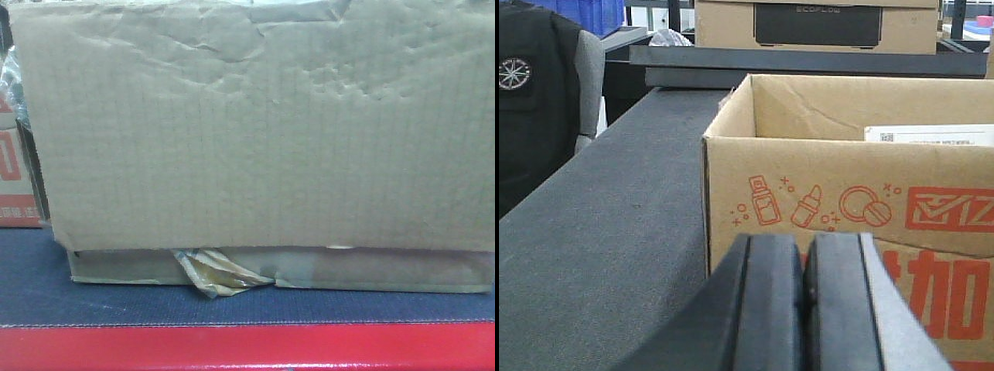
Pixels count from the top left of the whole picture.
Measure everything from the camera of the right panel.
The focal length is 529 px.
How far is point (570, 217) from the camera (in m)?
0.529
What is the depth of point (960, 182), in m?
0.260
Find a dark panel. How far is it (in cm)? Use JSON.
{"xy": [817, 27], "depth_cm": 105.9}
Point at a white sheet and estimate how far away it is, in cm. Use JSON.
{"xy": [932, 133], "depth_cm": 40.8}
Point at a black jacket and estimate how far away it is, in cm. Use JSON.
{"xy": [511, 99], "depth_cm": 106.6}
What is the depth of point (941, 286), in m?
0.273
